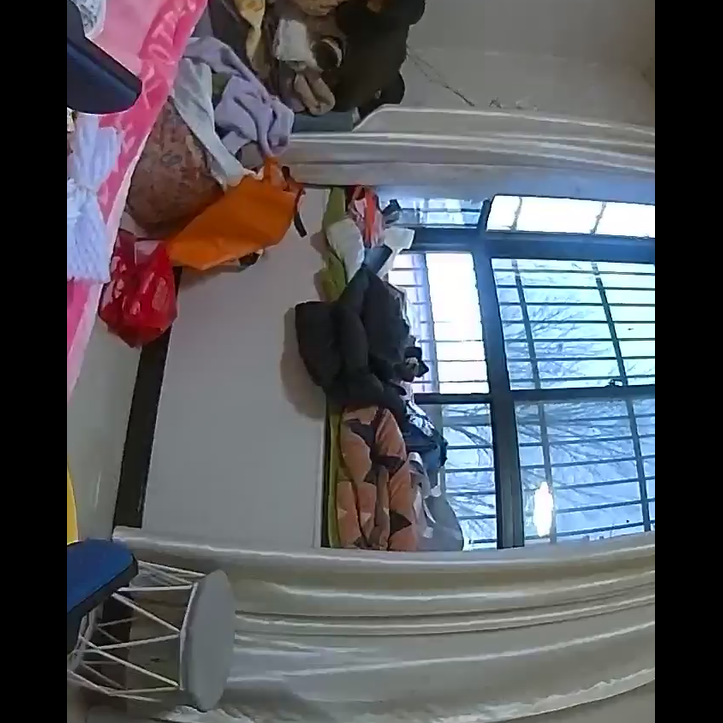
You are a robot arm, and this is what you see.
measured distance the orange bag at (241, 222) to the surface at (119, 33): 1.17 m
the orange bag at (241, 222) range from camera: 1.57 m
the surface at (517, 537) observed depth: 2.13 m
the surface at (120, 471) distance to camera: 1.50 m
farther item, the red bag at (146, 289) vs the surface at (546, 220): the surface at (546, 220)
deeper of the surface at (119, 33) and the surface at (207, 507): the surface at (207, 507)
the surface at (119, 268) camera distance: 1.45 m
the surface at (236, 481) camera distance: 1.50 m
